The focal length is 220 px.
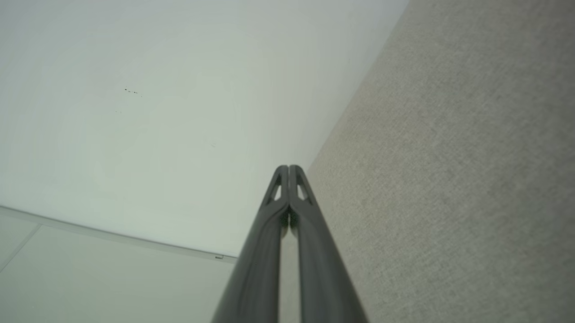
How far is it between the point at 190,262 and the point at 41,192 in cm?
67.1

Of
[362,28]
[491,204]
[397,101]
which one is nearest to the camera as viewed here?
[491,204]

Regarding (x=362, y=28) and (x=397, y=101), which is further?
(x=362, y=28)

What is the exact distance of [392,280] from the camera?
182mm

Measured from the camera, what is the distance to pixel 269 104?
2.057 ft

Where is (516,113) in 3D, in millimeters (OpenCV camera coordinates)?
(145, -29, 132)

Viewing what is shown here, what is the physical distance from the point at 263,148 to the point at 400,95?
0.51m

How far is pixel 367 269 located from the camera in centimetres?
21.2

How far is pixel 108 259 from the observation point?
877 mm

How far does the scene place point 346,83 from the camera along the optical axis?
590 mm

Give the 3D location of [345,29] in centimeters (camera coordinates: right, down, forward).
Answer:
(14.0, -30.9, 51.8)

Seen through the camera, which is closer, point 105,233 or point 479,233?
point 479,233

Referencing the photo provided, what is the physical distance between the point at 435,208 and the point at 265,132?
0.56 m

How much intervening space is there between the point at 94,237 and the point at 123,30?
87.2 centimetres

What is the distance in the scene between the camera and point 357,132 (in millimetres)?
316

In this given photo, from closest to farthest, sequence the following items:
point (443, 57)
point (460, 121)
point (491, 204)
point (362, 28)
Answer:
1. point (491, 204)
2. point (460, 121)
3. point (443, 57)
4. point (362, 28)

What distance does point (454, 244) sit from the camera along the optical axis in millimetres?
145

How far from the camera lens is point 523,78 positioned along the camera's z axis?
0.13m

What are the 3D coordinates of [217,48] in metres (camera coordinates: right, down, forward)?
(-0.174, -0.278, 0.547)

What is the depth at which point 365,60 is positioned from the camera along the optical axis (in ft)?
1.82

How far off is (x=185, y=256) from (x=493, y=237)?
3.820 ft

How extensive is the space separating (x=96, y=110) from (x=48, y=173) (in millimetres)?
408

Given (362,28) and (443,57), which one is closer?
(443,57)
